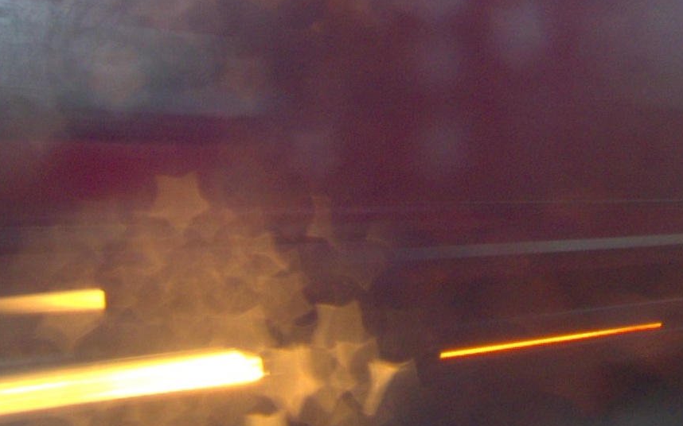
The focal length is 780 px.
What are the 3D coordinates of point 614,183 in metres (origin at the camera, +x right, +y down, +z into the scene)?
(1.44, -0.16, 4.49)

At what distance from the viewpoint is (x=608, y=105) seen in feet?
14.3

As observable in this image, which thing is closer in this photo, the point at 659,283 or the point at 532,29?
the point at 532,29

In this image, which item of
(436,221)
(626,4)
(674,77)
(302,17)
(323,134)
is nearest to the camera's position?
(323,134)

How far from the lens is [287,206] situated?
3668mm

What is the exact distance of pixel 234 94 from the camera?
4142 millimetres

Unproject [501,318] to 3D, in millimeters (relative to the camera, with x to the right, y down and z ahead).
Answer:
(786, 511, 4175)

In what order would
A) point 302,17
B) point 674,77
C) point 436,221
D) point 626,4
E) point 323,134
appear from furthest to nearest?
point 302,17, point 674,77, point 626,4, point 436,221, point 323,134

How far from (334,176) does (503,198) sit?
1.07 m

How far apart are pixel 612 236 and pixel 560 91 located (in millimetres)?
802

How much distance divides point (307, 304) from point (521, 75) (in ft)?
5.36

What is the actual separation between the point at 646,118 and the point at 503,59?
3.03 ft

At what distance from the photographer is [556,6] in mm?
4449

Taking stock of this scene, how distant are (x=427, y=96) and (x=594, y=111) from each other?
1.26m

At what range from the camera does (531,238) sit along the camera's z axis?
4284 mm

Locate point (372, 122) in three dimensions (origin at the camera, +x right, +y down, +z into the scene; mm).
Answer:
(131, -399, 3636)

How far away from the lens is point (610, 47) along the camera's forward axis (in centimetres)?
428

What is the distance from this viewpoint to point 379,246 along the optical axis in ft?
12.0

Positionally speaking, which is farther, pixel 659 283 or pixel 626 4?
pixel 659 283

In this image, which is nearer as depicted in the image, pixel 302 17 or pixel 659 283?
pixel 659 283

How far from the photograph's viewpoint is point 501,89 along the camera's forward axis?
13.7 ft

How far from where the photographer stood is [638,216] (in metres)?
4.66

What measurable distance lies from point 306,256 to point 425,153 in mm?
779
